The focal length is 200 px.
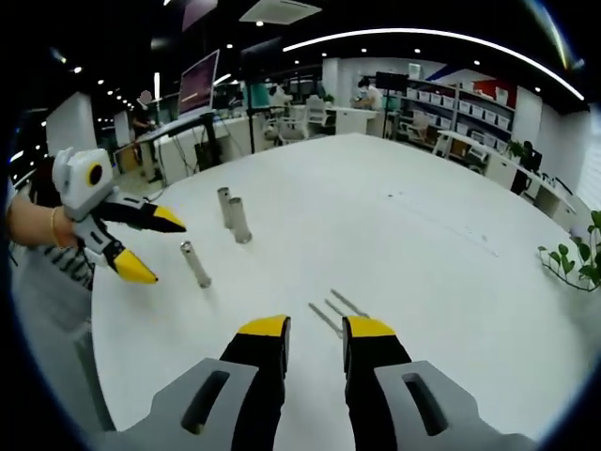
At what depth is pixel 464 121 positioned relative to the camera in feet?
9.782

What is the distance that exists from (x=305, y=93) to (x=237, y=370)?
249.49 inches

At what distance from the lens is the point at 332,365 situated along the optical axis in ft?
0.475

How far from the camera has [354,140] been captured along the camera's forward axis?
0.814 metres

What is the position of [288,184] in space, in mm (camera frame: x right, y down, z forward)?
(-46, -99, 428)

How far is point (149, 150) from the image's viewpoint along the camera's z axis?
2.390 meters

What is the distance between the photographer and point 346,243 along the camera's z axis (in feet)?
0.897

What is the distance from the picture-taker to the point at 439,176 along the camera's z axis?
1.697 ft

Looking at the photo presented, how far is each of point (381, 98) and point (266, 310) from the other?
443.1cm

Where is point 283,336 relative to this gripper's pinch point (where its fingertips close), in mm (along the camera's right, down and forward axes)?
(-16, -12, -42)

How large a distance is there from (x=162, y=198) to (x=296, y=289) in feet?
1.424

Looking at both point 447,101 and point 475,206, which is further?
point 447,101

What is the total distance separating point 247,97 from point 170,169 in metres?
1.051

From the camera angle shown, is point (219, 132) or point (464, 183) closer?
point (464, 183)

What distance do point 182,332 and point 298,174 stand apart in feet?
1.360

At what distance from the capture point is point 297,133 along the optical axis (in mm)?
2163

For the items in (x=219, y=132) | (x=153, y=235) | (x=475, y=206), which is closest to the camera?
(x=153, y=235)

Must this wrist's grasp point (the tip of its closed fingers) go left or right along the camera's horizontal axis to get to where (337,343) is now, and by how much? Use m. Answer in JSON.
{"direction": "right", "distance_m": 0.022}

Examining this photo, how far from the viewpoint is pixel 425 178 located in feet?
1.578

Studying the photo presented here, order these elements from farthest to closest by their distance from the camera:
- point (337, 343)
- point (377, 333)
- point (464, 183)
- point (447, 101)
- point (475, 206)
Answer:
point (447, 101)
point (464, 183)
point (475, 206)
point (337, 343)
point (377, 333)

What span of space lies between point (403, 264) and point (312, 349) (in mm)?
158

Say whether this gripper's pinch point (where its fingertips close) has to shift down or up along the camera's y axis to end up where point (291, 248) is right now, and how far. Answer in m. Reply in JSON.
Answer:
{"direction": "up", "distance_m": 0.037}

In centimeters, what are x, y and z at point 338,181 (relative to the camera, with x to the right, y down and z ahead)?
(6.5, -10.9, 44.0)

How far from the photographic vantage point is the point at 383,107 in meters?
3.331

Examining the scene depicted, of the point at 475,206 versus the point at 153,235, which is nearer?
the point at 153,235

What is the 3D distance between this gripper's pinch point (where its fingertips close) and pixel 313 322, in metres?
0.062

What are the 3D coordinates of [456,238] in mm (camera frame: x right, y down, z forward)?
(256, 14, 278)
